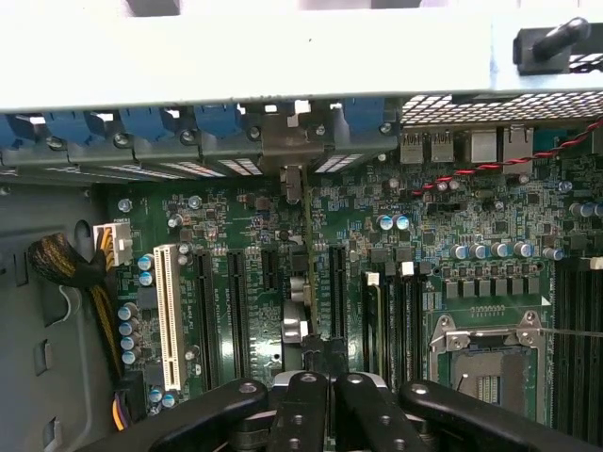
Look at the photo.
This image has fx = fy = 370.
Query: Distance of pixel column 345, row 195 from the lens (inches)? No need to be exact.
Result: 9 inches
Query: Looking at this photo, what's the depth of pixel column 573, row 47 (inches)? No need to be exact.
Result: 3 inches
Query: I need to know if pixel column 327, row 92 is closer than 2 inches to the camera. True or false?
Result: false
